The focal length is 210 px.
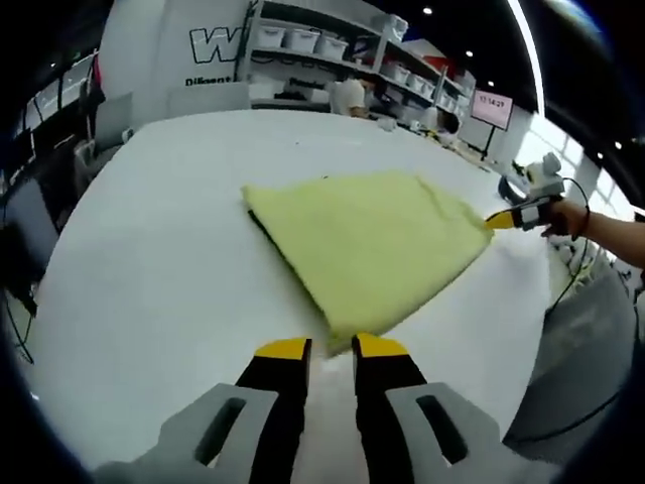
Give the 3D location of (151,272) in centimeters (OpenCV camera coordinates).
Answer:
(-15.9, 2.8, 14.4)

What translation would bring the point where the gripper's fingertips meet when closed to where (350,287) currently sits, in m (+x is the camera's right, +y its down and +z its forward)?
(0.021, -0.014, 0.041)

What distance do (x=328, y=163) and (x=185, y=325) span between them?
1.176 ft

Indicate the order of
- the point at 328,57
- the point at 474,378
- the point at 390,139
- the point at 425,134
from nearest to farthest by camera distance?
the point at 474,378 → the point at 390,139 → the point at 425,134 → the point at 328,57

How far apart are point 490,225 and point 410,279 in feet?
0.782

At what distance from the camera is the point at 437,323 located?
169mm

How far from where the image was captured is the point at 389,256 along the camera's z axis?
21.0 centimetres

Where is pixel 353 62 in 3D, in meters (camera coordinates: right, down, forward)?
(0.336, -2.342, 2.039)

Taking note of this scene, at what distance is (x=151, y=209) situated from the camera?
20.2cm

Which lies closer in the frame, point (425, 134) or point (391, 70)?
point (425, 134)

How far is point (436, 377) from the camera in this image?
0.419ft

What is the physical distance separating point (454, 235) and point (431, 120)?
2.265m

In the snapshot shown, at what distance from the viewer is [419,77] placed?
2333mm

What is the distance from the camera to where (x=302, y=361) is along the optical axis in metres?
0.082

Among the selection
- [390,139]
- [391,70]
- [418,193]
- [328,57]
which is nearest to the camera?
[418,193]

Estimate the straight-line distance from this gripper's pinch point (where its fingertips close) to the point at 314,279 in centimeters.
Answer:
4.4

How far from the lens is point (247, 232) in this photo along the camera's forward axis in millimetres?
209

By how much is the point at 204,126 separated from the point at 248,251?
58.3cm

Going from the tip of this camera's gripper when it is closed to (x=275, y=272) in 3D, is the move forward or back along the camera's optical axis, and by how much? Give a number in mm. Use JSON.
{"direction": "forward", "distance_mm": 56}

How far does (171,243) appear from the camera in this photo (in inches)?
6.84

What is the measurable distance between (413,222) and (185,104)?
3.518 ft

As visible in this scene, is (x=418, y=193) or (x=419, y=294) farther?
(x=418, y=193)

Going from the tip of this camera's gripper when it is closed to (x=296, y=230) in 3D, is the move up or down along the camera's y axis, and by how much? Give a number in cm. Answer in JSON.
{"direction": "up", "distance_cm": 6.2}

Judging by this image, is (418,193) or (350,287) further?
(418,193)

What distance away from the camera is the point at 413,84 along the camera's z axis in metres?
2.375

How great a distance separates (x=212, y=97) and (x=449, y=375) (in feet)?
3.953

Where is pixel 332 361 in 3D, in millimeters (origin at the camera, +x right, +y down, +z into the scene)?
(3, 82, 131)
